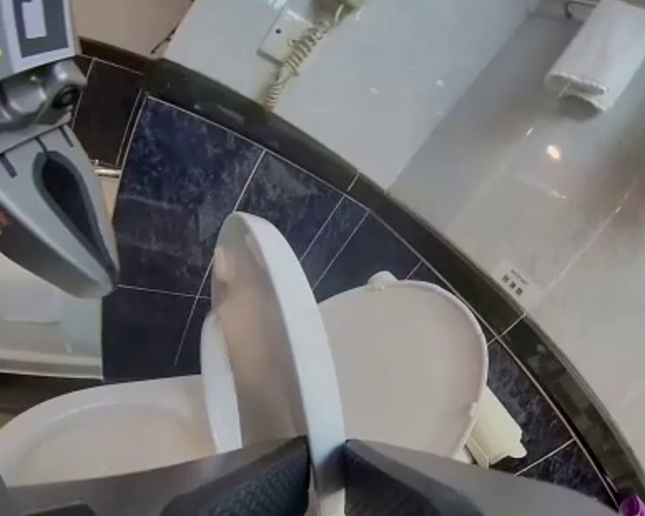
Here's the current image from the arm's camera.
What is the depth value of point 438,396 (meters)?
0.270 meters
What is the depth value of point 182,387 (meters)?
0.428 meters
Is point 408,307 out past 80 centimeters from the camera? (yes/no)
no
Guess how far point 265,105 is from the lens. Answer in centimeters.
39.8 centimeters
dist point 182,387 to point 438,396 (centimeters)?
47.5 centimeters
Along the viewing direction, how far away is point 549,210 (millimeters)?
381 millimeters
